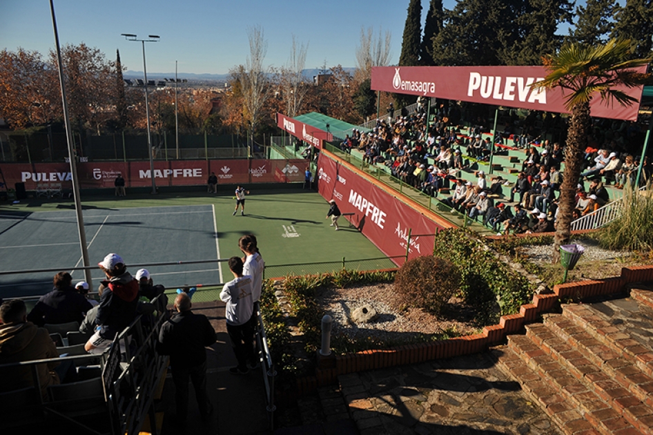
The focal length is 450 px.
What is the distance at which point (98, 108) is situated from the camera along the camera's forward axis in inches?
2245

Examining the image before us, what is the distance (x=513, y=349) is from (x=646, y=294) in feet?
9.47

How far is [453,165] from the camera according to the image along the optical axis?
2105 cm

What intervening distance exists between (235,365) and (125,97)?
2702 inches

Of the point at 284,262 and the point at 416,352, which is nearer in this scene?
the point at 416,352

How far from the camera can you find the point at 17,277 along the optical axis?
15.4 m

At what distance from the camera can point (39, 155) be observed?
1665 inches

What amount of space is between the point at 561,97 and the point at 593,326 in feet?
35.2

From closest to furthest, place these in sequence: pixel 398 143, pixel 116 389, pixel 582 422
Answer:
pixel 116 389 < pixel 582 422 < pixel 398 143

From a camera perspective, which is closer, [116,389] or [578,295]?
[116,389]

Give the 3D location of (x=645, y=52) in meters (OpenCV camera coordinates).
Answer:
(20.97, -10.86, 29.77)

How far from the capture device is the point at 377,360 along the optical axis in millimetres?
7512

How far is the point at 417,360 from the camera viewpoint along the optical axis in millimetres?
7715

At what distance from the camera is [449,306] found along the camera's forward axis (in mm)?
10117

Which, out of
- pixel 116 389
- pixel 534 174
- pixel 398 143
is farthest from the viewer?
pixel 398 143

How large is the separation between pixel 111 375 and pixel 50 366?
3.23 feet

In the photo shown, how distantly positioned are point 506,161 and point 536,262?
1140 centimetres

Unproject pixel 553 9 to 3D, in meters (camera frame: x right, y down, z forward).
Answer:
(18.23, -16.68, 36.31)

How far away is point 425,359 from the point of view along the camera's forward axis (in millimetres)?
7746

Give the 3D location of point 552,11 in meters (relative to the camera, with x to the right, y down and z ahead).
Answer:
(18.15, -16.54, 36.38)

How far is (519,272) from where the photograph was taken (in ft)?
30.2

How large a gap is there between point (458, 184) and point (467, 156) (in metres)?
4.32

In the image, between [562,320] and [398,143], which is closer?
[562,320]
